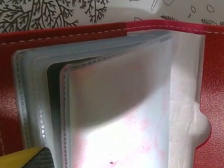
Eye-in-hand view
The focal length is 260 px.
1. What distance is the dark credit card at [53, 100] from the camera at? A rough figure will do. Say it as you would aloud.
ten centimetres
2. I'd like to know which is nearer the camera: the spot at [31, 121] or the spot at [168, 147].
the spot at [31, 121]
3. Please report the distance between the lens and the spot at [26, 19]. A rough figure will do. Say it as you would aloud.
nine centimetres
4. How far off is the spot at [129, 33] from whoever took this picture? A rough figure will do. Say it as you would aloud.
eleven centimetres
